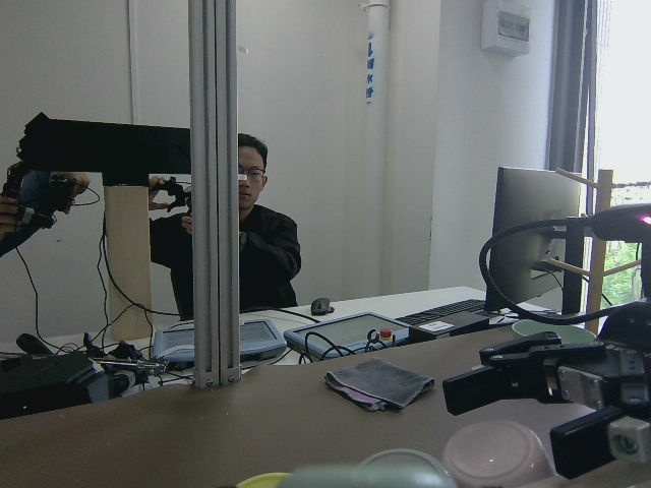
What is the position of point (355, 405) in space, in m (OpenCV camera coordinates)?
(0.041, 0.219, 0.653)

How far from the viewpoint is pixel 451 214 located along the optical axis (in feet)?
8.290

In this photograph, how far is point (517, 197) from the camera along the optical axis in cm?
105.0

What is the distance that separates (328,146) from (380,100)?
0.436 meters

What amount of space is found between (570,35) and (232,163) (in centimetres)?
280.7

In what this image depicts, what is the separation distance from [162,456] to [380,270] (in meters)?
2.315

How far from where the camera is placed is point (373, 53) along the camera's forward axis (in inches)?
102.46

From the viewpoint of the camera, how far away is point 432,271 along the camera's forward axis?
8.242ft

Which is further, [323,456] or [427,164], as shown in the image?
[427,164]

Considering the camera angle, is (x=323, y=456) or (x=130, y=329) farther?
(x=130, y=329)

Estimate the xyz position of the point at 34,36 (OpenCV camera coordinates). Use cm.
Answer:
(-136.2, -98.4, 219.4)

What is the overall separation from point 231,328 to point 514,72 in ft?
8.256

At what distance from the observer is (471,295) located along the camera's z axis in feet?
5.612

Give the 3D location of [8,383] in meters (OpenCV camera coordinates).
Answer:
(-0.442, 0.191, 0.655)

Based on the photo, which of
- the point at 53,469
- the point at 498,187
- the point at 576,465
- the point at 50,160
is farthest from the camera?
the point at 50,160

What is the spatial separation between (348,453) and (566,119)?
9.355 ft

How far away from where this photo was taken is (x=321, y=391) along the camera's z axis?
0.691m

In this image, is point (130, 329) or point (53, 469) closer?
point (53, 469)

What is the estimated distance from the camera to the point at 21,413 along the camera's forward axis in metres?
0.638

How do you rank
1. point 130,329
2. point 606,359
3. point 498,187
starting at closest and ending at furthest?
point 606,359 < point 498,187 < point 130,329

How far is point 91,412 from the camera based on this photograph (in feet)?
2.030

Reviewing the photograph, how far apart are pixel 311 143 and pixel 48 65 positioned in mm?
1391

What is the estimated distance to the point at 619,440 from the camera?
0.264 metres
